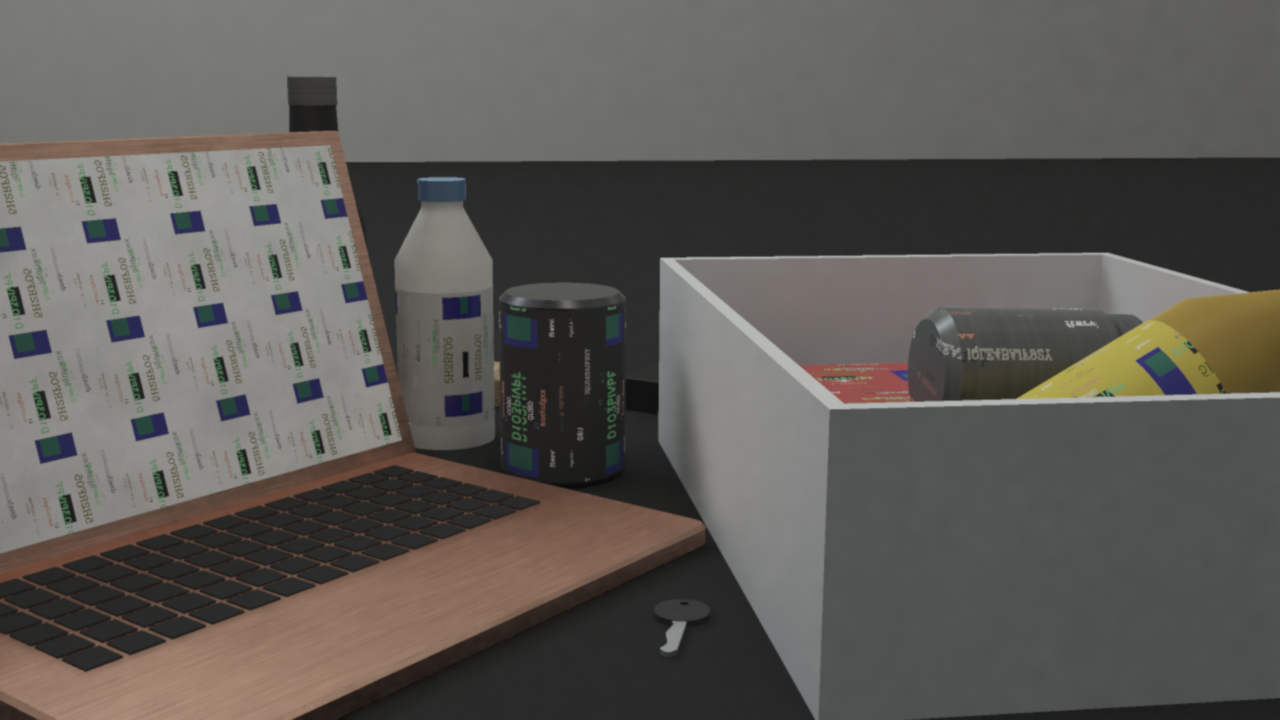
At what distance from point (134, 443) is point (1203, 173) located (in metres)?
3.177

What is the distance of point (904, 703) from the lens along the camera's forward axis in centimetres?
51.0

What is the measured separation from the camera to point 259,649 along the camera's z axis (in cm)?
54.1

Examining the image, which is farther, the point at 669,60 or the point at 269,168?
the point at 669,60

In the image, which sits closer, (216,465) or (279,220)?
(216,465)

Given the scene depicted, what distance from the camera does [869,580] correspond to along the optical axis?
49.8cm

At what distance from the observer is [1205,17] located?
3915 millimetres

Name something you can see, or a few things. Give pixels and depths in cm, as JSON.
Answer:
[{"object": "can", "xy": [562, 383], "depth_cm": 77.4}, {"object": "key", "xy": [679, 620], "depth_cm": 59.5}]

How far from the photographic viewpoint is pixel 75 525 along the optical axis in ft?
2.131

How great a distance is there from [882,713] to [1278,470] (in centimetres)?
17.3

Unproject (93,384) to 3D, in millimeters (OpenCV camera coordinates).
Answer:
(-266, 12, 669)

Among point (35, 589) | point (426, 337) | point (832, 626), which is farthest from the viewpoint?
point (426, 337)

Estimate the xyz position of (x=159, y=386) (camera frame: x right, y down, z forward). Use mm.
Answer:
(-244, 13, 696)

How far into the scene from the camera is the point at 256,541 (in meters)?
0.664

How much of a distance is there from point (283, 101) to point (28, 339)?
2.988 m

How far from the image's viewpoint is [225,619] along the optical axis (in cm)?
56.9

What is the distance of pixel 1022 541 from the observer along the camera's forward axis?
1.651ft

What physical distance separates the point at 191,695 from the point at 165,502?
208 millimetres
